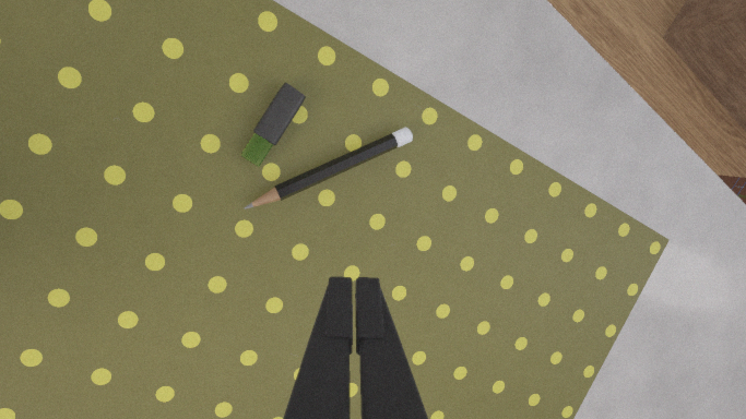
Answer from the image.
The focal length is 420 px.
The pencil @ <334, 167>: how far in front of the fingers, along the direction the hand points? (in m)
0.132m.
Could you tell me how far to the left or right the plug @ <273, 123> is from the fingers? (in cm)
4.2cm to the left.
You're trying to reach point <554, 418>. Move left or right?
Right.
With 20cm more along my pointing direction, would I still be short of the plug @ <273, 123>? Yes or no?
No.
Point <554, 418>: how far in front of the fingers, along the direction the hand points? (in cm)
10.2cm.
